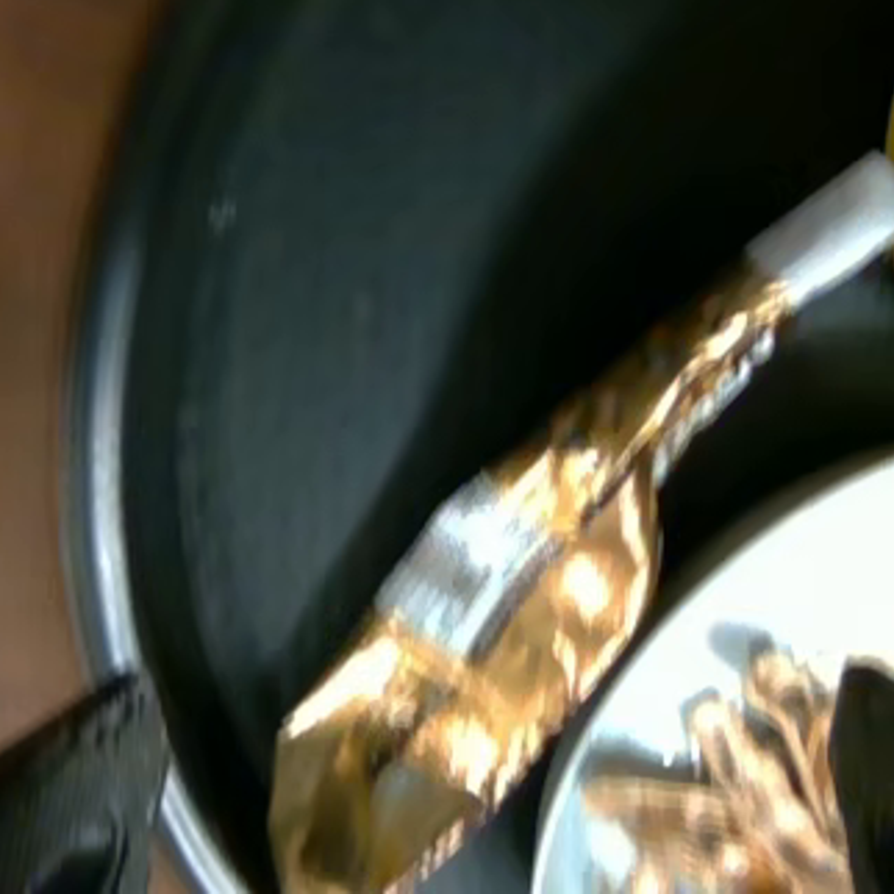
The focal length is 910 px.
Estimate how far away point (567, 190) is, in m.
0.155
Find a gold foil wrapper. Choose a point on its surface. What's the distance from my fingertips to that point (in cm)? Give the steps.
Where the fingertips would meet: at (496, 715), depth ≈ 9.5 cm
Gold foil wrapper: at (573, 576), depth ≈ 14.9 cm
Ahead = object depth − fingertip depth = 14.9 − 9.5 = 5.4 cm
Right of the fingertips ≈ 1.2 cm
Down from the fingertips ≈ -0.4 cm
Distance = √(ahead² + right² + down²) = √(5.4² + 1.2² + (-0.4)²) = 5.5 cm
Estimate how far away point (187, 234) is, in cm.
13.6
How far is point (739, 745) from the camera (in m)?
0.194
